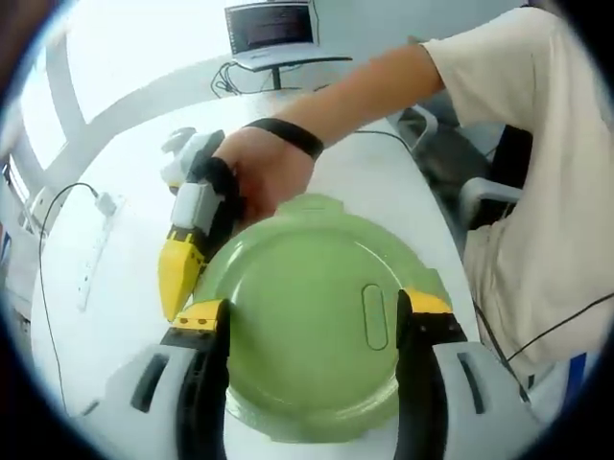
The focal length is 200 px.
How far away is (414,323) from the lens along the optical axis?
79 millimetres

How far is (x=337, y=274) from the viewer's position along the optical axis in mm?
124

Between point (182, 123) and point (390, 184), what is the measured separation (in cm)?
60.6

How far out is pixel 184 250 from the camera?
0.109 metres

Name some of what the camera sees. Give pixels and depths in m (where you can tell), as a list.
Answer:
- power strip (96, 249)
- monitor (271, 26)
- white table (125, 192)
- chair (480, 192): 0.382 m

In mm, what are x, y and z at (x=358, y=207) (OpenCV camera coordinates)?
(56, -16, 254)

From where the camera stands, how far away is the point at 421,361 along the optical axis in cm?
6.1

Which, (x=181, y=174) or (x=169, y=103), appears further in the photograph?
(x=169, y=103)

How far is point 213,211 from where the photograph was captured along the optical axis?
0.445 ft

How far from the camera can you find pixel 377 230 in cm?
13.5

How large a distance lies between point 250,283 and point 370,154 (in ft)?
0.952

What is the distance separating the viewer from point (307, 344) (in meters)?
0.103

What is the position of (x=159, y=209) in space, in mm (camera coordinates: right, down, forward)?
(-252, -17, 260)

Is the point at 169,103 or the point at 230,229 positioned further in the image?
the point at 169,103

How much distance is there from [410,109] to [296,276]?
3.033ft

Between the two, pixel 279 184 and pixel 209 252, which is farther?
pixel 279 184

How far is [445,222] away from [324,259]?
0.205 m

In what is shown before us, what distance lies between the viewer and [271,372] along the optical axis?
9.2 centimetres
